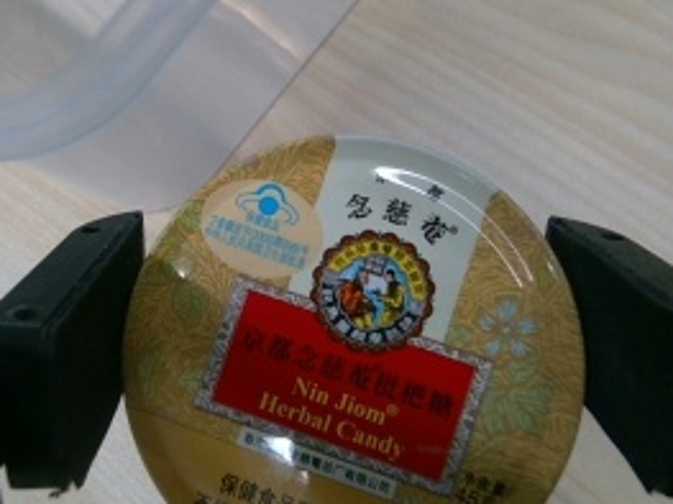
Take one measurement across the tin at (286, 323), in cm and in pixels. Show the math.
True size: about 5.8 cm
Opposite edges: (129, 323), (577, 323)
Size in pixels = 577 - 129 = 448 px
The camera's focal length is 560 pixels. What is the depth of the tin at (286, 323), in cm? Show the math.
Depth = focal length * true size / size in pixels = 560 * 5.8 / 448 = 7.2 cm
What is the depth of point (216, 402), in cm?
7.2
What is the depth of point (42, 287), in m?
0.07
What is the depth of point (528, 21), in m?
0.20
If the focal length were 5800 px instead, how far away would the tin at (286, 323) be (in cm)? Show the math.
Depth = focal length * true size / size in pixels = 5800 * 5.8 / 448 = 75.1 cm
